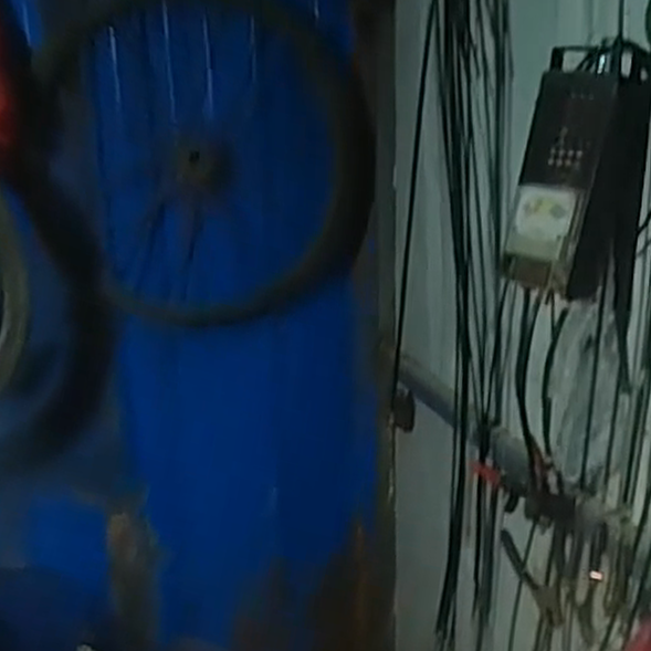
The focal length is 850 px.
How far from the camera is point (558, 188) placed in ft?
3.261

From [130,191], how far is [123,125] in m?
0.128

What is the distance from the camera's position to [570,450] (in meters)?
1.082

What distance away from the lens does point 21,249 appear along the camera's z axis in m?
1.365

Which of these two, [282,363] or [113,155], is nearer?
[113,155]

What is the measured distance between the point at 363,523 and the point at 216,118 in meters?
1.034

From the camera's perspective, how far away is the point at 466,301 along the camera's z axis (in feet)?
4.526

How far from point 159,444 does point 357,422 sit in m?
0.454

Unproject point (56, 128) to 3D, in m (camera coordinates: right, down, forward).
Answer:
(-0.507, -0.371, 1.620)

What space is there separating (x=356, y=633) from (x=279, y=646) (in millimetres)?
250

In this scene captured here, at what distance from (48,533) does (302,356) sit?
677 millimetres

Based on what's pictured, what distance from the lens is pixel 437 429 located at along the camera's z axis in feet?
6.246

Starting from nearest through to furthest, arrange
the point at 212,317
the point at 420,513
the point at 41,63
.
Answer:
the point at 41,63 < the point at 212,317 < the point at 420,513

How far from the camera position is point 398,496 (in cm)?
209.4

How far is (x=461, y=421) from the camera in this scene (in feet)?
4.615

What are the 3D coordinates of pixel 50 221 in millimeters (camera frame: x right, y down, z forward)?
(-535, -201, 1660)

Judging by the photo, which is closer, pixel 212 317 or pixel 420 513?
pixel 212 317

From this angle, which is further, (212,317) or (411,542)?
(411,542)

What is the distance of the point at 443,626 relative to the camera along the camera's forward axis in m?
1.480

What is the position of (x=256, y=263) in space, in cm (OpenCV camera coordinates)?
(-14.6, -13.1, 180.9)

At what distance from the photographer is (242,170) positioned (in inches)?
69.85

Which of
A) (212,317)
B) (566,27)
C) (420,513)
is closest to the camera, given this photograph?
(566,27)

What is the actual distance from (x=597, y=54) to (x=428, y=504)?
1263mm
